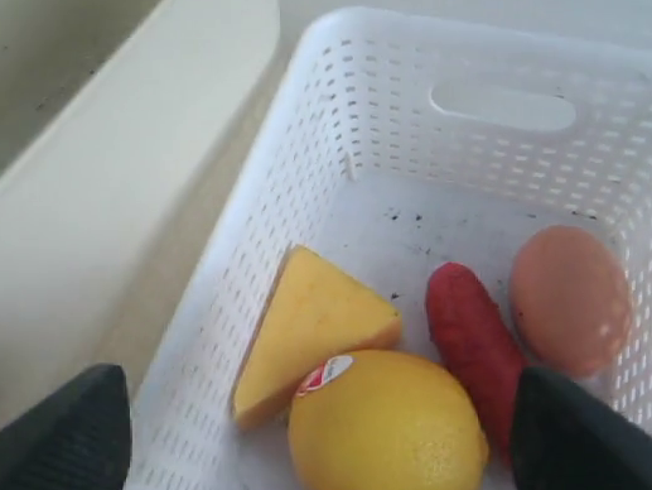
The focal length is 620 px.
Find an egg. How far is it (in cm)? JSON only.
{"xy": [569, 289], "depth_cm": 22.2}
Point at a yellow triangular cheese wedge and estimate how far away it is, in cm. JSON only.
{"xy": [323, 315], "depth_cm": 22.7}
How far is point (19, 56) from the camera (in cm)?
32.4
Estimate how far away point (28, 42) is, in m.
0.32
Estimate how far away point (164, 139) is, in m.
0.18
